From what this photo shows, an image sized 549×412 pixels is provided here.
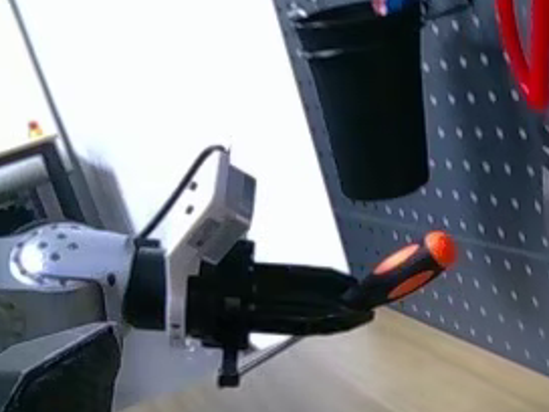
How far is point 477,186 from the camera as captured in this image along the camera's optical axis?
0.56 metres

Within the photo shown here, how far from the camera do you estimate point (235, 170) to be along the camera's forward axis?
17.42 inches

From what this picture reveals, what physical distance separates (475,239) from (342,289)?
0.16 metres

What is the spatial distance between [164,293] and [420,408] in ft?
0.79

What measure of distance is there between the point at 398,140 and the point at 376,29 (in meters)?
0.07

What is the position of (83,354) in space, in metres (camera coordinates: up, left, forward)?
(-0.017, 0.022, 0.090)

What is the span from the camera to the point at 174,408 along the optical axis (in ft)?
2.39

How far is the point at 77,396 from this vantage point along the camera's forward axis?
8.6cm

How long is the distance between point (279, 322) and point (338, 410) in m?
0.19

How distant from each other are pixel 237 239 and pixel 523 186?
7.72 inches

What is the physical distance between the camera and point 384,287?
1.551 ft

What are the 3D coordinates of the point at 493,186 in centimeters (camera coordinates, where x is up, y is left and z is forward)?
(1.3, -15.1, 54.1)

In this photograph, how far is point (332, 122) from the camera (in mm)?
505

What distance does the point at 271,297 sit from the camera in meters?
0.46

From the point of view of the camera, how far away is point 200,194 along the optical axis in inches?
16.92

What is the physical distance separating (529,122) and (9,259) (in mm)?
307

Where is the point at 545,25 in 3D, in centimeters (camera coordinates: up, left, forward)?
(8.3, -12.6, 36.9)

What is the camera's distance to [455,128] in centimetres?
55.7
